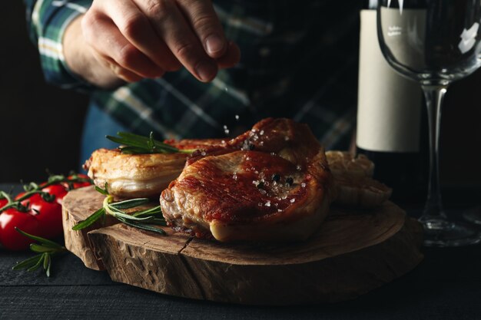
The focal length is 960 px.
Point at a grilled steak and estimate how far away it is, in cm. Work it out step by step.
Pixel: (253, 186)
Endpoints: (162, 209), (326, 166)
Size in pixels = sqrt((326 - 162)**2 + (209 - 166)**2) = 170 px
Actual size ~ 13.0 cm
Distance from the camera = focal length * actual size / size in pixels = 960 * 13.0 / 170 = 73.4 cm
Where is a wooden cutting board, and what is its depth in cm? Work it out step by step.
Pixel: (250, 266)
Endpoints: (66, 245), (419, 260)
Size in pixels = sqrt((419 - 66)**2 + (260 - 245)**2) = 353 px
Actual size ~ 26.6 cm
Distance from the camera = focal length * actual size / size in pixels = 960 * 26.6 / 353 = 72.3 cm
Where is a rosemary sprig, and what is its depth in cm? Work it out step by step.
Pixel: (125, 217)
Endpoints: (74, 225), (163, 217)
Size in pixels = sqrt((163 - 74)**2 + (225 - 217)**2) = 89 px
Actual size ~ 7.2 cm
Distance from the camera = focal length * actual size / size in pixels = 960 * 7.2 / 89 = 77.7 cm
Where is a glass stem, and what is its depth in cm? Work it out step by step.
Pixel: (434, 151)
Endpoints: (434, 87), (434, 219)
Size in pixels = 219 - 87 = 132 px
Actual size ~ 11.8 cm
Distance from the camera = focal length * actual size / size in pixels = 960 * 11.8 / 132 = 85.8 cm
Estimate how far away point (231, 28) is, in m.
1.17
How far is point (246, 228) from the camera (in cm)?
70.5
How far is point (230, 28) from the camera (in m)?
1.17
